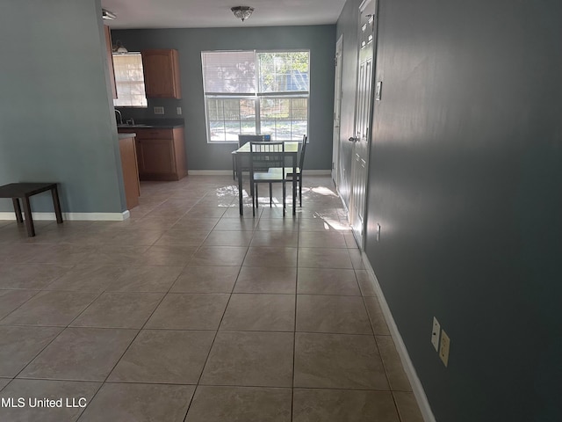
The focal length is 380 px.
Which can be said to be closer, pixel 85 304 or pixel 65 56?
pixel 85 304

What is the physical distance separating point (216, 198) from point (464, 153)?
4.39 m

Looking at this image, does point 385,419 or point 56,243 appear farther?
point 56,243

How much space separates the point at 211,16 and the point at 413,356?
5408mm

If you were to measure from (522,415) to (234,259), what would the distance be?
98.5 inches

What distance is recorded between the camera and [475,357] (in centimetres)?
113

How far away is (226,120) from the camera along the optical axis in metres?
6.95

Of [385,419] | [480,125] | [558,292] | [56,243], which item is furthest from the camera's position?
[56,243]

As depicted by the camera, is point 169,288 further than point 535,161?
Yes

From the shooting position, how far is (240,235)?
3793 mm

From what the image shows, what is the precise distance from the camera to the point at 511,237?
0.95 m

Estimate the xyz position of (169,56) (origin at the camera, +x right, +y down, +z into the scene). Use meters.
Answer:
(-1.88, -2.61, 6.42)

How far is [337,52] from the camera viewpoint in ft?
19.3

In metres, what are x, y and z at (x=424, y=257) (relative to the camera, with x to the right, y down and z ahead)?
(0.62, 0.20, 1.62)

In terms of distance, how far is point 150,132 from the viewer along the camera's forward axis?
641cm

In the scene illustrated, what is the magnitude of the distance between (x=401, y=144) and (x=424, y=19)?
60 cm

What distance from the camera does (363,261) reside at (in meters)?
3.11

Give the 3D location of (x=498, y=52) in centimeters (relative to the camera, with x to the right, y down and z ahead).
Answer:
(59, -43, 102)

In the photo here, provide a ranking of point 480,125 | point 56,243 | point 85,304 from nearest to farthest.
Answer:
point 480,125, point 85,304, point 56,243

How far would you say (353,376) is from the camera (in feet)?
5.98

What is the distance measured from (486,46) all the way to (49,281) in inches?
121

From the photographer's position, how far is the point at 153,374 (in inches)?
73.1

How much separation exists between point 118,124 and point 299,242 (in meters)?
4.89
